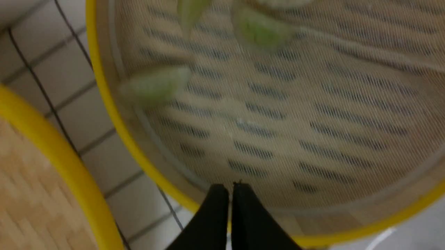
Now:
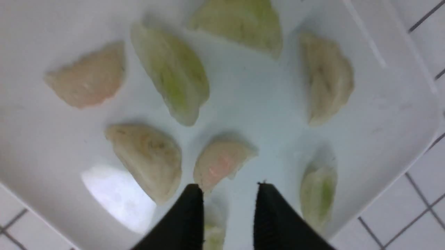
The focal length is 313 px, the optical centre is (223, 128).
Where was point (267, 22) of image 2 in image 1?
out of view
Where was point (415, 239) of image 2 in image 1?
out of view
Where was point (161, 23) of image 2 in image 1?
out of view
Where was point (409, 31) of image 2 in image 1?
out of view
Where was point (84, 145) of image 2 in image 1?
out of view
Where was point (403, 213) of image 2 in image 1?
out of view
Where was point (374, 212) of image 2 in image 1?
out of view
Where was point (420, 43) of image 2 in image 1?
out of view
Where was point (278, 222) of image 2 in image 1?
on the gripper
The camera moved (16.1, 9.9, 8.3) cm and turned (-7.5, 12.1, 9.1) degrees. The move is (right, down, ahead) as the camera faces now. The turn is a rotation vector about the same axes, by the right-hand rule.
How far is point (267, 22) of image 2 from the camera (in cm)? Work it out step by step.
Match in image 1: out of view, so can't triangulate
Depth by eye ≈ 18.2 cm
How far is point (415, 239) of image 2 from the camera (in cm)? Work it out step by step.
Match in image 1: out of view, so can't triangulate
Depth by eye ≈ 23.9 cm
